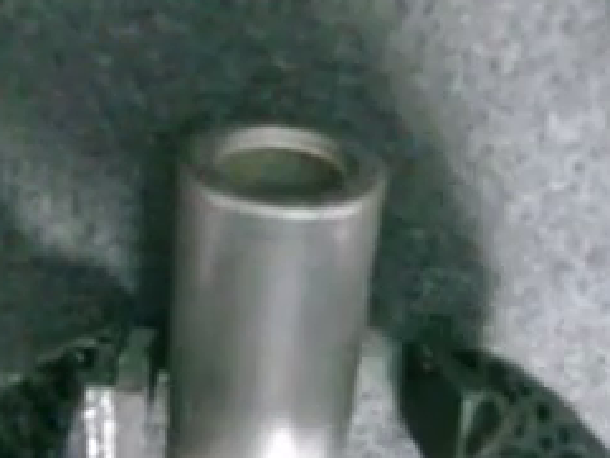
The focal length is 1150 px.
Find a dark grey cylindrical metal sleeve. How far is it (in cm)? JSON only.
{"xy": [282, 203], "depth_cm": 12.2}
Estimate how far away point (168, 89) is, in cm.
14.1
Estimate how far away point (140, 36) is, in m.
0.138
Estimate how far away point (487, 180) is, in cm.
14.1
